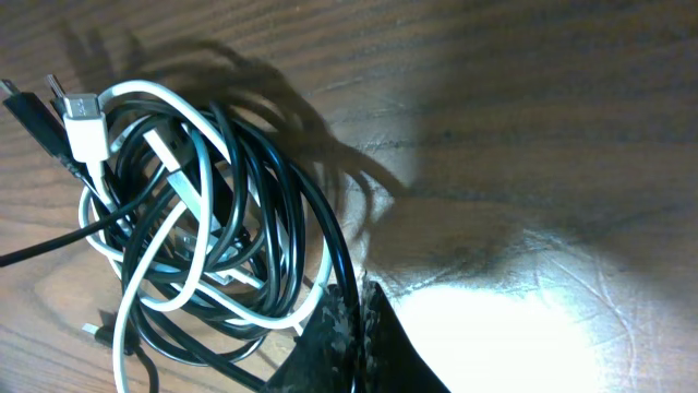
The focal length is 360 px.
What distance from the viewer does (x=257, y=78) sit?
103mm

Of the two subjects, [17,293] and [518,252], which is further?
[17,293]

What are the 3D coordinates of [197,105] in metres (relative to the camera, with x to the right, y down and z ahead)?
(-0.048, -0.029, 0.115)

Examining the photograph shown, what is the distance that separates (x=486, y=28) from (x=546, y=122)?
0.03m

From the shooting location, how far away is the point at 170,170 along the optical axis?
9.8 centimetres

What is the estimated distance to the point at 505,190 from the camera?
0.09 metres

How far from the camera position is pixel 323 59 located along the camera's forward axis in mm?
94

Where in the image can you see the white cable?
(182, 106)

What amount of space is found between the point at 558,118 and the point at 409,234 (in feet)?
0.15

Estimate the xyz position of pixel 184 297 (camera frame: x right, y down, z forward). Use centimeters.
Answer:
(-4.7, 3.0, 10.2)

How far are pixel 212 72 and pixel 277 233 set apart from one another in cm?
5.5

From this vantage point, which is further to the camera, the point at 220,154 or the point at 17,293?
the point at 17,293

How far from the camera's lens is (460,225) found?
93 mm

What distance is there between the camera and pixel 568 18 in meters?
0.07

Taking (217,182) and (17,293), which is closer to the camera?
(217,182)

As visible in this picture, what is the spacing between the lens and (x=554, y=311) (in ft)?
0.29

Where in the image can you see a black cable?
(285, 187)

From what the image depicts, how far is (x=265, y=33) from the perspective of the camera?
0.321ft

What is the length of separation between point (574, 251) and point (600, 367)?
33 mm
